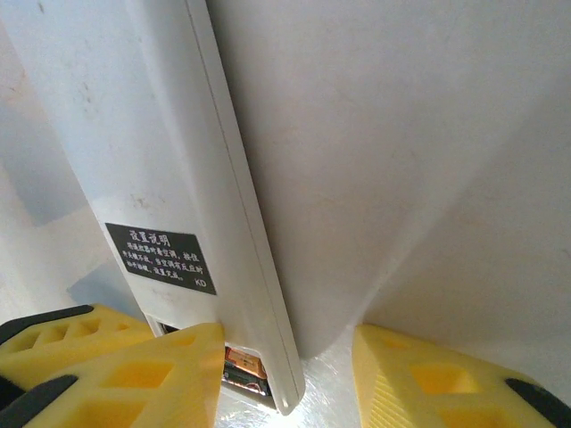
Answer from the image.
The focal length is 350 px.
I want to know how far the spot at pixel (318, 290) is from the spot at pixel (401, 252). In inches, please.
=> 1.0
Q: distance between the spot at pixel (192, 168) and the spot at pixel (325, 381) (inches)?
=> 3.1
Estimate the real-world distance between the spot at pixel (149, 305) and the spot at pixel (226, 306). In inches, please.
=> 1.4
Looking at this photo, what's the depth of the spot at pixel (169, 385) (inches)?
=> 2.4
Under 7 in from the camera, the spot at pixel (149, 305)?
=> Yes
